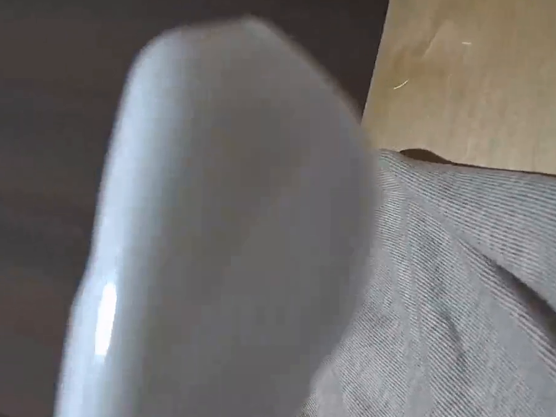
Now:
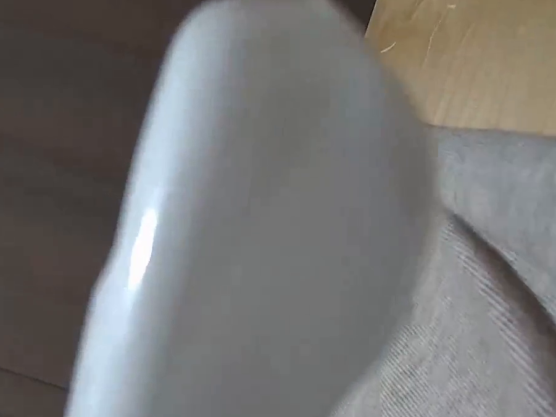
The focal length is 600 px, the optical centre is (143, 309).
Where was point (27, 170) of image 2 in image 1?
[40, 224]
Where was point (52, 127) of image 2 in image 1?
[62, 180]
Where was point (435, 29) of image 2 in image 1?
[452, 67]
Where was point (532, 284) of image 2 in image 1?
out of view
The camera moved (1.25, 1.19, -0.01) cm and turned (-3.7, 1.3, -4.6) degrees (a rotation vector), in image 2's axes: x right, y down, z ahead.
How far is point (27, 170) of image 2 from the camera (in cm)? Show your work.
Match in image 1: (40, 224)
Lens distortion: small
Without the rotation = (40, 224) rotated by (3.7, -1.3, 4.6) degrees = (33, 175)
Shift in x = 33 - 27 = 6 px, too small to triangulate
Estimated depth ~ 112.8 cm
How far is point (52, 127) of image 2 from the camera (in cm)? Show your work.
Match in image 1: (62, 180)
Lens distortion: small
Without the rotation = (62, 180) rotated by (3.7, -1.3, 4.6) degrees = (59, 132)
Shift in x = 59 - 52 = 7 px, too small to triangulate
Estimated depth ~ 109.0 cm
